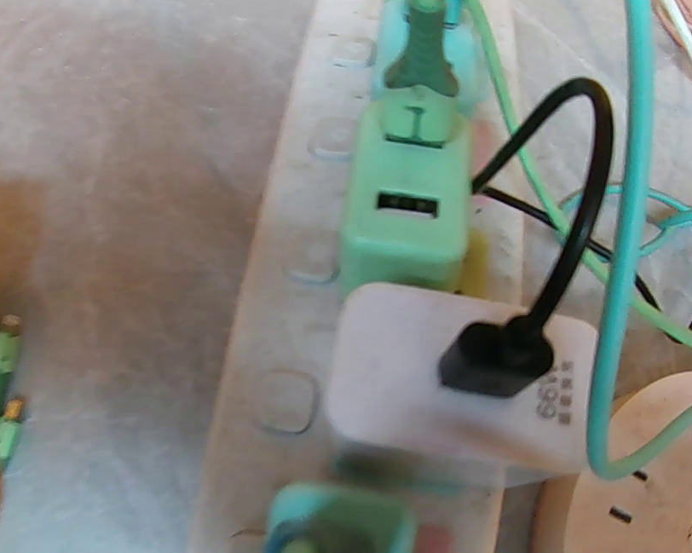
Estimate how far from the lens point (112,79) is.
roughly 23.5 centimetres
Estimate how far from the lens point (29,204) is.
roughly 20.8 centimetres
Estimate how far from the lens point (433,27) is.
roughly 11.9 centimetres
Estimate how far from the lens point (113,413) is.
roughly 17.4 centimetres
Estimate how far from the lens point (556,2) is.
roughly 26.1 centimetres
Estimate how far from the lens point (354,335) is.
roughly 10.1 centimetres
